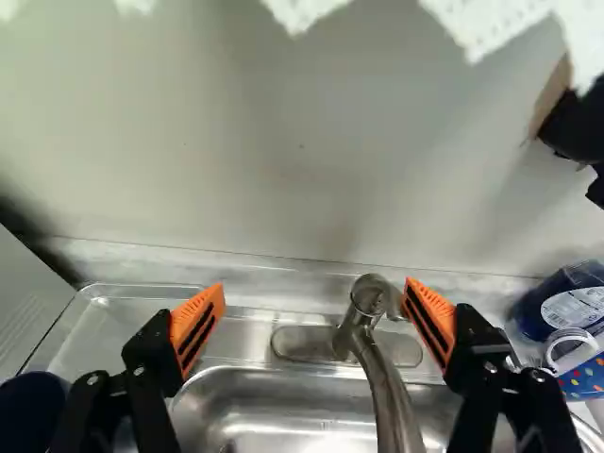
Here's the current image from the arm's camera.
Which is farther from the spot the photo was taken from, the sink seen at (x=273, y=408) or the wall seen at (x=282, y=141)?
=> the sink
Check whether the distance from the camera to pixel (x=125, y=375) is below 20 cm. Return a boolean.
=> true
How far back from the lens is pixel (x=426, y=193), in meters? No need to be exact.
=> 0.30 m
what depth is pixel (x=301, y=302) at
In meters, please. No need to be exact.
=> 0.45 m
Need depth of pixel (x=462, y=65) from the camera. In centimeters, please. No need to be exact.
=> 20 cm
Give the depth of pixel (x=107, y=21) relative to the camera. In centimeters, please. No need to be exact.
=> 18 cm
